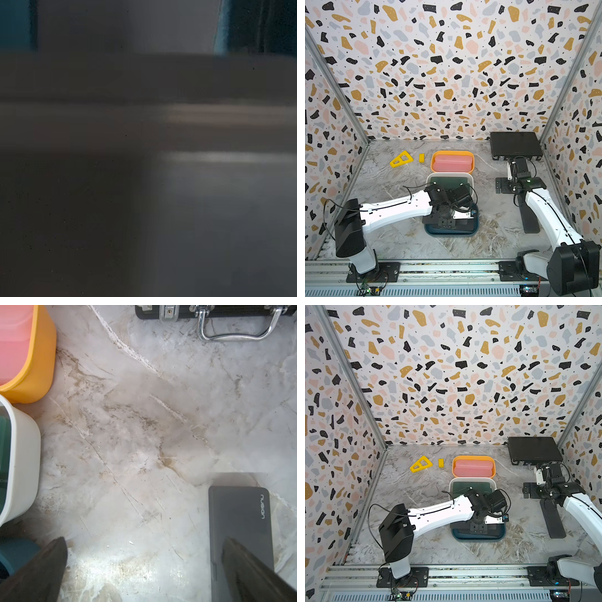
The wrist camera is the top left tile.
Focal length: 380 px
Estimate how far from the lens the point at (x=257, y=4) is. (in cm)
It's roughly 15.7 cm from the lens.
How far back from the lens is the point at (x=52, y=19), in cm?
14.0 cm from the camera.
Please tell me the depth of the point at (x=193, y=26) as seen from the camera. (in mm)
Somewhere near 138 mm.
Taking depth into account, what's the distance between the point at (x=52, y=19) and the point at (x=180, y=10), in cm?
approx 4.8 cm
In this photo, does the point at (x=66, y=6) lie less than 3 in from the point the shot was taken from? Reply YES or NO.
NO
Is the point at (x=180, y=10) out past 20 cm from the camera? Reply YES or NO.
NO
